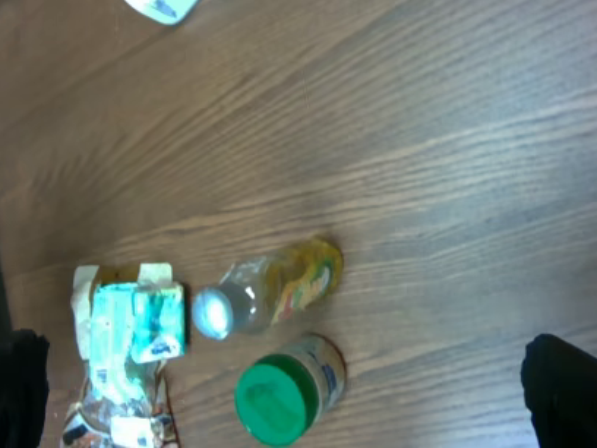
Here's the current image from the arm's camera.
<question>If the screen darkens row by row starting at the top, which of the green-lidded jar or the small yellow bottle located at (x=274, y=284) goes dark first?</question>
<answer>The small yellow bottle</answer>
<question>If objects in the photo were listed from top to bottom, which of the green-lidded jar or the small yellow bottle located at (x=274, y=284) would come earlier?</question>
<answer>The small yellow bottle</answer>
